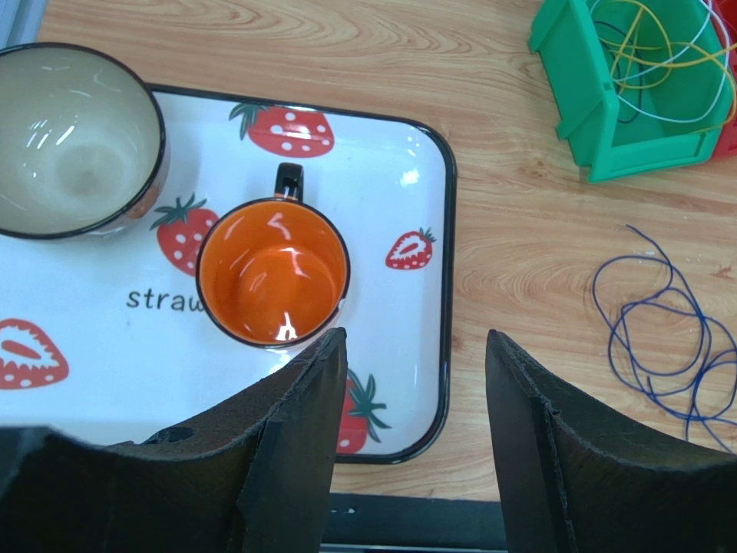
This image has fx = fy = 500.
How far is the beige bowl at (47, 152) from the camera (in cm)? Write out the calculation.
True size ≈ 12.3 cm
Edges: (45, 43), (45, 237)
Size in the image = 237 − 43 = 194 px
Depth = focal length × true size ÷ size in the image = 500 × 12.3 ÷ 194 = 31.7 cm
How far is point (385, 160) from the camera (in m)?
0.41
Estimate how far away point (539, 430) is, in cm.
8.3
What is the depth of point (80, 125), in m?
0.34
